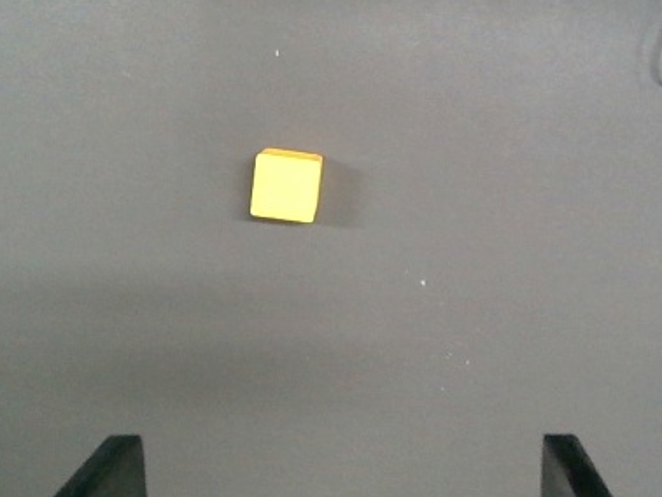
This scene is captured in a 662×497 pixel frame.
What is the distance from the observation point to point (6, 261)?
2.022ft

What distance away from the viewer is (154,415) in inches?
25.37

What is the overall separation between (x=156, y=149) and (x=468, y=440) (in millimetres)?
390

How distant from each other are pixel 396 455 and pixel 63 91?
0.442 metres

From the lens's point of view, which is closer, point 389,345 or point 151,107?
point 151,107

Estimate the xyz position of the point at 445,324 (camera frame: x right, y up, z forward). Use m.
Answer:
(0.105, -0.069, 0.617)

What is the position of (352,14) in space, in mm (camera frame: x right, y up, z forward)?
(19, 196, 560)

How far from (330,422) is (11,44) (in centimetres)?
43.2

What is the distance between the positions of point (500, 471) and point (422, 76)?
378 mm

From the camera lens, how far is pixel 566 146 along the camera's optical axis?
578mm

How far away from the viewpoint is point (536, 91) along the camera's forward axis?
569 mm

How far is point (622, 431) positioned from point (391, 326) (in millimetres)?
246

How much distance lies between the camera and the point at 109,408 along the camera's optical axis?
64.4 cm

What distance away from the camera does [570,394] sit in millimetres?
628

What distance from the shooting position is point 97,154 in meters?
0.593

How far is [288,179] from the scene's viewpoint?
0.541 m

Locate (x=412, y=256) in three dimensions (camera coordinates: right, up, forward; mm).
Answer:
(73, -7, 604)

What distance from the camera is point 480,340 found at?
61.9 centimetres

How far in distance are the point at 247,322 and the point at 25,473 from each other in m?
0.259

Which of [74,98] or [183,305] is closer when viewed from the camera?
[74,98]

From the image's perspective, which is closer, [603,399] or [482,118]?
[482,118]
